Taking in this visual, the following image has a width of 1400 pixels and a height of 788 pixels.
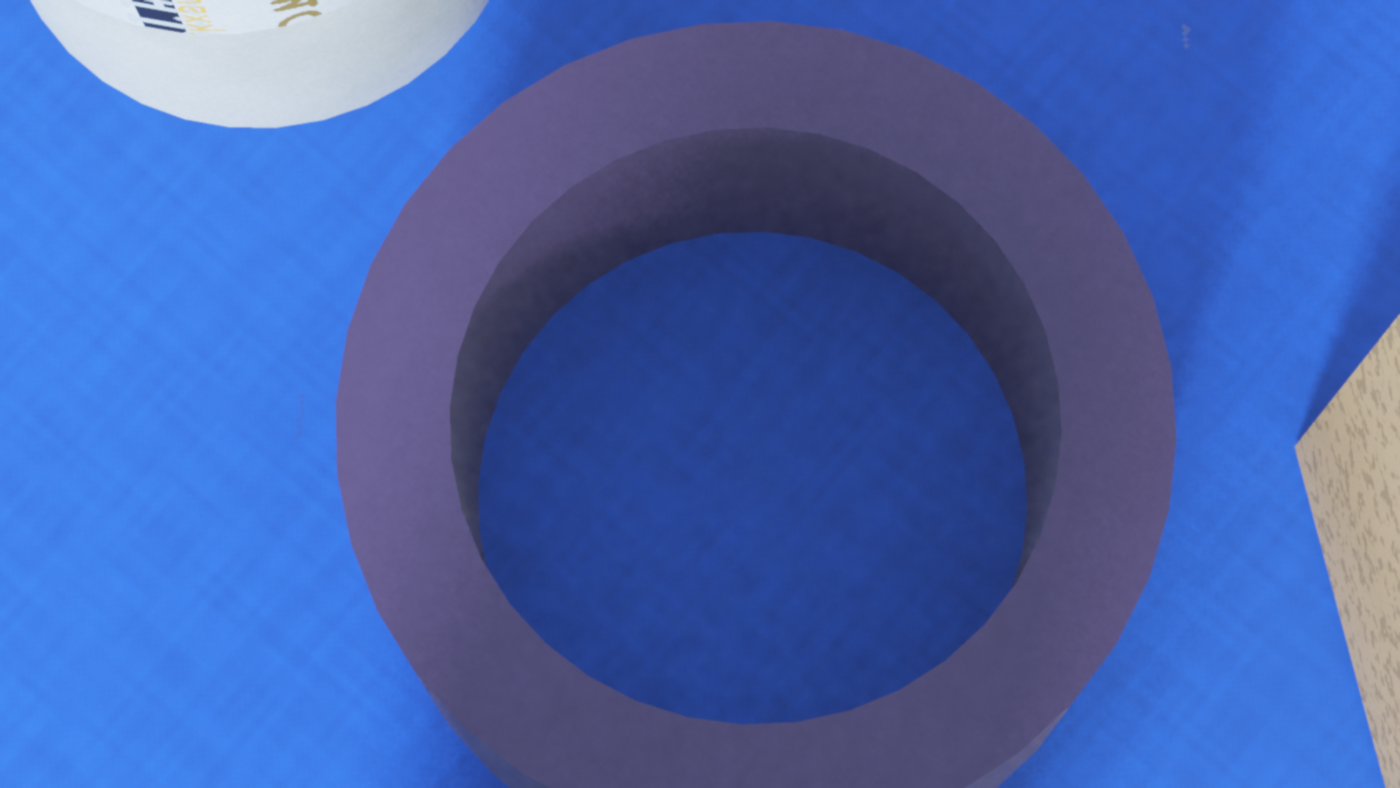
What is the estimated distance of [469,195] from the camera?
0.415 metres

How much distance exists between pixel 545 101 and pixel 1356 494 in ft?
0.381

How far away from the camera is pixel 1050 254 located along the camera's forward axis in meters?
0.413

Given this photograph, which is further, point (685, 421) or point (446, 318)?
point (685, 421)

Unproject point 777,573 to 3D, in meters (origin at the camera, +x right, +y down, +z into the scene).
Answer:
(0.011, 0.025, 0.453)

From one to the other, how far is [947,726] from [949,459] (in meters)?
0.065

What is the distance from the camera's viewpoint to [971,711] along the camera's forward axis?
0.400m

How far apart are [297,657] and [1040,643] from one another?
0.356 ft

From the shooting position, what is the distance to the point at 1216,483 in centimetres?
45.5

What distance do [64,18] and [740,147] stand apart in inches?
3.76

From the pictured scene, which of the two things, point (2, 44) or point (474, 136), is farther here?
point (2, 44)

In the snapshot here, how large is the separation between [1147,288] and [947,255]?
3.5cm

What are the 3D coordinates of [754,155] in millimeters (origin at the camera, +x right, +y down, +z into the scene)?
(7, -31, 429)

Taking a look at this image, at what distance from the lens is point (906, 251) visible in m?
0.450

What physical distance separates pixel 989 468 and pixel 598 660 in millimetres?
60

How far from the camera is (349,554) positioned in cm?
45.4

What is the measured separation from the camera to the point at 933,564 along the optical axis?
1.486ft

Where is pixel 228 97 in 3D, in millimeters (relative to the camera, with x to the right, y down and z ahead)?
(-65, -41, 455)

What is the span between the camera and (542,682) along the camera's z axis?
1.317 feet

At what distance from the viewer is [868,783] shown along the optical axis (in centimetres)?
39.8

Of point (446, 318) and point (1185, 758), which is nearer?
point (446, 318)
